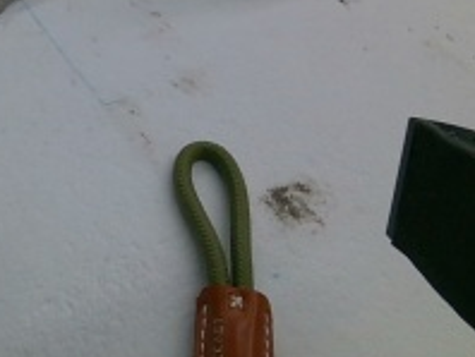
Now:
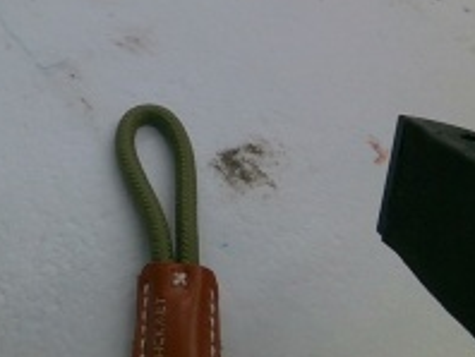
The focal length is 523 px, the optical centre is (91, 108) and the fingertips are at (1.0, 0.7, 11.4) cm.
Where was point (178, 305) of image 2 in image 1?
[235, 326]
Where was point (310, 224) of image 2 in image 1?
[357, 260]
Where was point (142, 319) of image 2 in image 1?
[201, 338]
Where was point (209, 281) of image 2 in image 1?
[264, 306]
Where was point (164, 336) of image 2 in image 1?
[222, 353]
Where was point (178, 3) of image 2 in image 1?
[230, 49]
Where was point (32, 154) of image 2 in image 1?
[96, 182]
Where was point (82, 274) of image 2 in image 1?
[143, 294]
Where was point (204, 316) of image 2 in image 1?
[260, 338]
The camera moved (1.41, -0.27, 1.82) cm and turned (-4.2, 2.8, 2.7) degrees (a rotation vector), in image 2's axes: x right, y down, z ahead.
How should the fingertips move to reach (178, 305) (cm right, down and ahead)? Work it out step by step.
In image 1: (235, 326)
Lens distortion: small
Without the rotation = (235, 326) rotated by (4.2, -2.8, -2.7) degrees = (213, 274)
Shift in x = 213 - 178 = 35 px
Pixels from centre = 213 - 91 = 122 px
Depth = (focal length * move right - pixels from centre * move ahead) / shift = (523 * 1.41 - 122 * 1.82) / 35 = (737.43 - 222.04) / 35 = 515.39 / 35 = 14.7 cm
Right of the camera = (x - centre x) * depth / focal length = (178 - 91) * 14.7 / 523 = 2.4 cm
Down from the camera = (y - centre y) * depth / focal length = (305 - 108) * 14.7 / 523 = 5.5 cm
From the fingertips = (right, down, depth) - fingertips = (2.4, 5.5, 14.7) - (1.0, 0.7, 11.4) = (1.4, 4.8, 3.3) cm
Between the fingers? no
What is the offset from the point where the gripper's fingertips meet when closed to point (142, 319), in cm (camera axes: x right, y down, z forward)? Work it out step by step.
In image 1: (201, 338)
Lens distortion: small
Without the rotation = (201, 338) rotated by (4.2, -2.8, -2.7) degrees = (181, 287)
Shift in x = 181 - 142 = 39 px
Pixels from centre = 181 - 91 = 90 px
Depth = (focal length * move right - pixels from centre * move ahead) / shift = (523 * 1.41 - 90 * 1.82) / 39 = (737.43 - 163.8) / 39 = 573.63 / 39 = 14.7 cm
Right of the camera = (x - centre x) * depth / focal length = (142 - 91) * 14.7 / 523 = 1.4 cm
Down from the camera = (y - centre y) * depth / focal length = (319 - 108) * 14.7 / 523 = 5.9 cm
From the fingertips = (right, down, depth) - fingertips = (1.4, 5.9, 14.7) - (1.0, 0.7, 11.4) = (0.4, 5.2, 3.3) cm
Between the fingers? no
